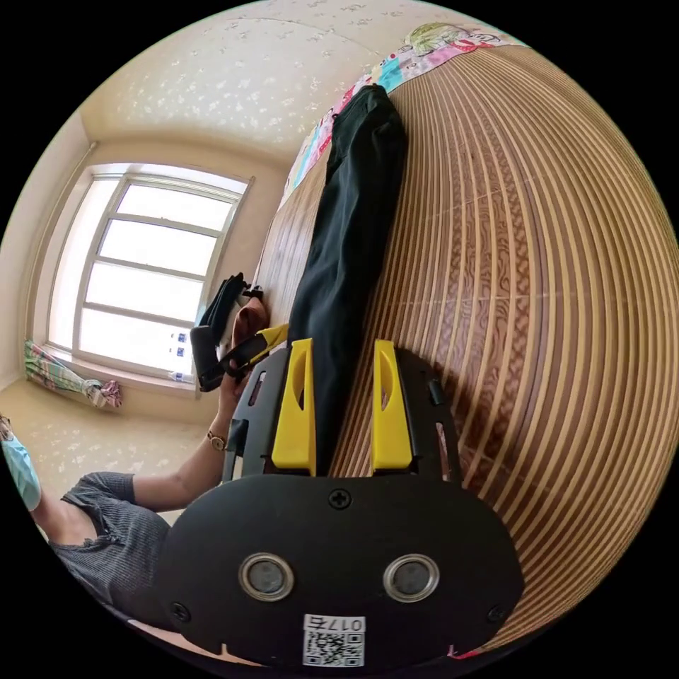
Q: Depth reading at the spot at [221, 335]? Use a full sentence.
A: From the lens, the spot at [221, 335] is about 79.2cm away.
